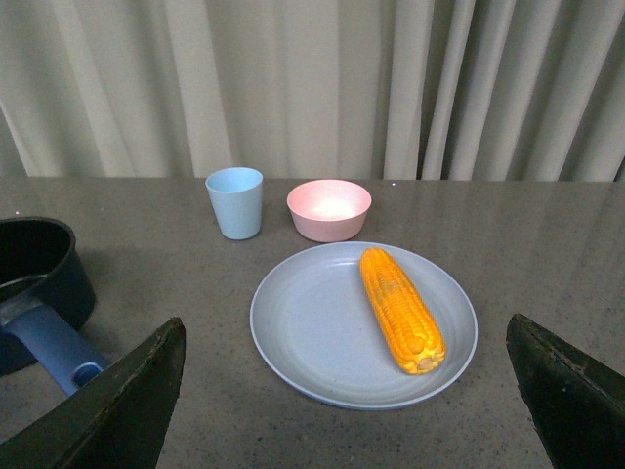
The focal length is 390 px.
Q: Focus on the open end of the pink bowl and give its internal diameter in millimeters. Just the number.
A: 108
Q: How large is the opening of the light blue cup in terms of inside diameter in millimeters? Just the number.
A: 70
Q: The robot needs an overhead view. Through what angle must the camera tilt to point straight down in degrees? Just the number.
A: 57
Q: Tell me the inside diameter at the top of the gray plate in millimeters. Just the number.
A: 214
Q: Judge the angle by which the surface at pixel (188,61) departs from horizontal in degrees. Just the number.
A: 87
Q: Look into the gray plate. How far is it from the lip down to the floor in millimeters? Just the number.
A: 24
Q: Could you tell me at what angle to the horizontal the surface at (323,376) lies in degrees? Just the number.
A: 4
